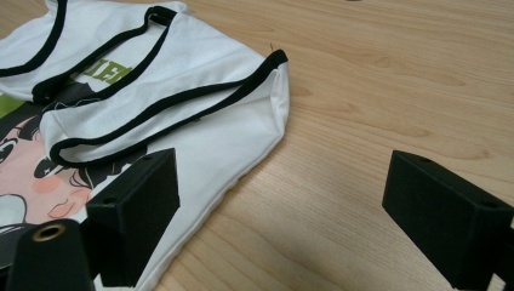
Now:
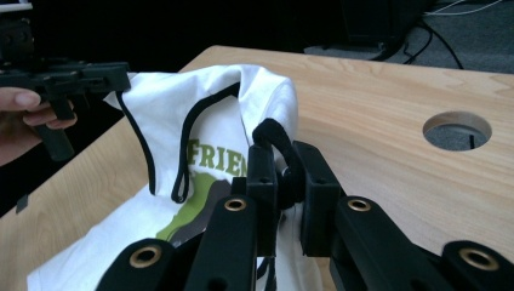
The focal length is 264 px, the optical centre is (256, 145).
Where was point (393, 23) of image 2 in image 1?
out of view
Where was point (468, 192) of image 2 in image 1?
[363, 22]
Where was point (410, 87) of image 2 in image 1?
out of view
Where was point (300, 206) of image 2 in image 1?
moved
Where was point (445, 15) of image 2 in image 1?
out of view
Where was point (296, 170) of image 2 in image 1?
on the gripper
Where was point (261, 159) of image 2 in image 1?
on the gripper
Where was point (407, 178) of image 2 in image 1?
[319, 18]
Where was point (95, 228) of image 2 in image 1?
out of view
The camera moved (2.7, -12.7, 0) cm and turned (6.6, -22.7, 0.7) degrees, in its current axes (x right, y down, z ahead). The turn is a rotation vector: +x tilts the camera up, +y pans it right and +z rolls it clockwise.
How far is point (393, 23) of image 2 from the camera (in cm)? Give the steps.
Match in image 1: out of view, so can't triangulate
Depth by eye ≈ 134.3 cm
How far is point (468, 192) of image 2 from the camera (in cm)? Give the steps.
Match in image 1: (363, 22)
Lens distortion: small
Without the rotation = (363, 22) rotated by (-6.6, 22.7, -0.7) degrees = (504, 26)
Shift in y = 26 − 192 = -166 px
Pixels from centre = 26 − 145 = -119 px
Depth = (focal length × move down − pixels from centre × move ahead) / shift = (264 × (-12.7) − (-119) × 0) / (-166) = (-3352.8 − 0) / (-166) = -3352.8 / (-166) = 20.2 cm
